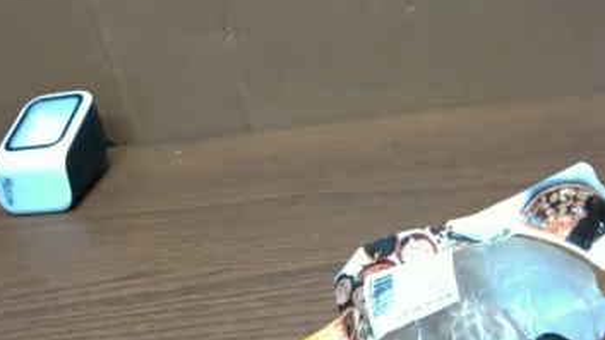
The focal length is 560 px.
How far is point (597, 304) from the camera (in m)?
0.221
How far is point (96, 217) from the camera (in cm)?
54.0
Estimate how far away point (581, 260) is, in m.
0.237
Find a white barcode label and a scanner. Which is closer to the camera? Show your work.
White barcode label: pixel (412, 297), depth ≈ 26.1 cm
Scanner: pixel (45, 153), depth ≈ 55.3 cm
Depths: 26.1 < 55.3
Answer: white barcode label
